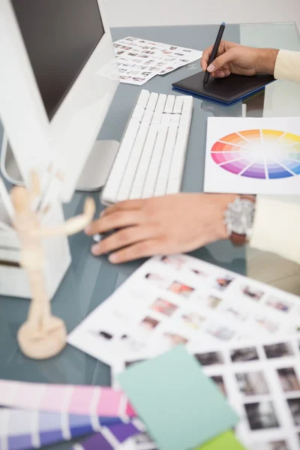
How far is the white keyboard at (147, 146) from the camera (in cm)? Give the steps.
Opposite edges: (156, 92), (140, 198)
Real size ≈ 23.1 cm
Apparent size = sqrt((156 - 140)^2 + (198 - 92)^2) = 107 px
Focal length ≈ 460 px
Depth = focal length * real size / apparent size = 460 * 23.1 / 107 = 99.3 cm
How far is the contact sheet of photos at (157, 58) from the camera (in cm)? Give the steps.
Opposite edges: (113, 42), (200, 58)
Real size ≈ 29.7 cm
Apparent size = sqrt((200 - 113)^2 + (58 - 42)^2) = 88 px
Depth = focal length * real size / apparent size = 460 * 29.7 / 88 = 155.2 cm
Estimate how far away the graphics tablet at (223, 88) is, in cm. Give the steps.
Opposite edges: (172, 83), (264, 88)
Real size ≈ 26.8 cm
Apparent size = sqrt((264 - 172)^2 + (88 - 83)^2) = 92 px
Depth = focal length * real size / apparent size = 460 * 26.8 / 92 = 134.0 cm
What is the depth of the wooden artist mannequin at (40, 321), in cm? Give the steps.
Opposite edges: (34, 173), (43, 359)
Real size ≈ 22.2 cm
Apparent size = sqrt((43 - 34)^2 + (359 - 173)^2) = 186 px
Depth = focal length * real size / apparent size = 460 * 22.2 / 186 = 54.9 cm
